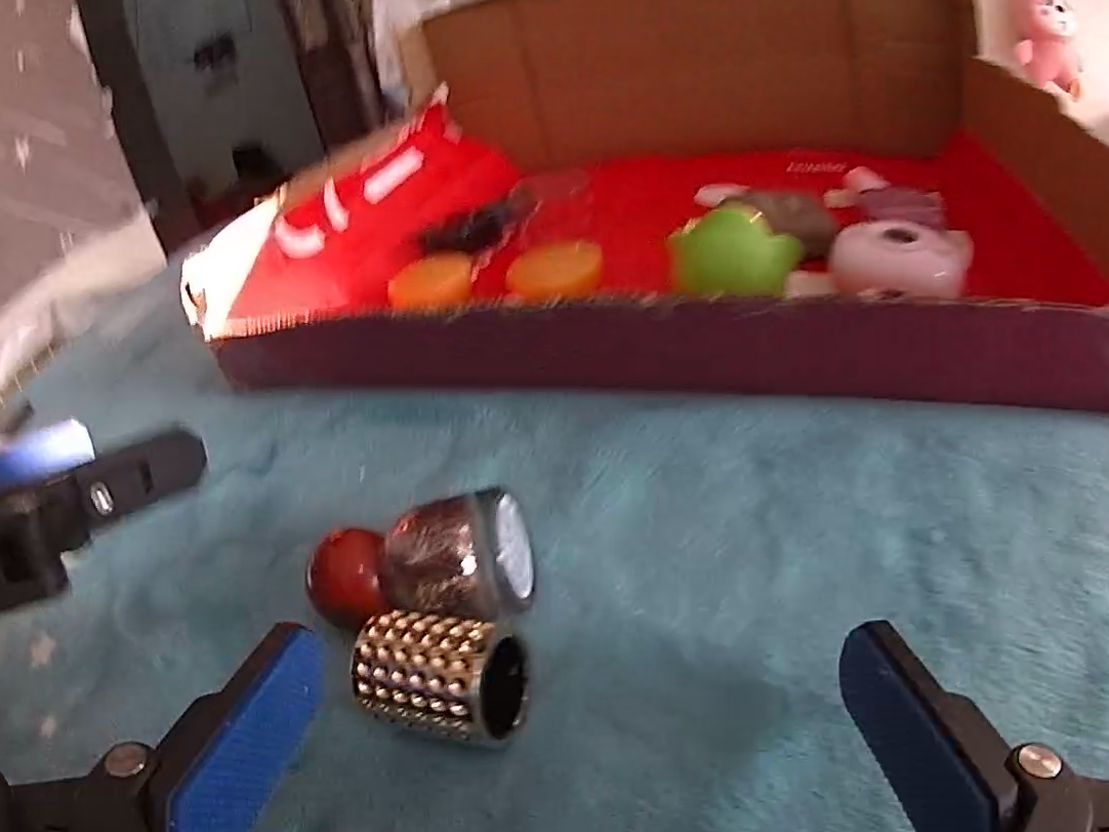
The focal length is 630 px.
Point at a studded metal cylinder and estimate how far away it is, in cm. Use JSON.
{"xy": [438, 680], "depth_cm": 10.8}
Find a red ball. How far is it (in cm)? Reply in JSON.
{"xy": [348, 575], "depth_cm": 13.6}
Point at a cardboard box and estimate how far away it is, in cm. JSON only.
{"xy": [682, 362], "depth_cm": 18.0}
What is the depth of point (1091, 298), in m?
0.159
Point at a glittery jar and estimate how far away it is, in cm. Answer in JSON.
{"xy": [461, 562], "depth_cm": 13.1}
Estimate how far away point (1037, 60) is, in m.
0.781
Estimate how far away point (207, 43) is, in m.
3.074
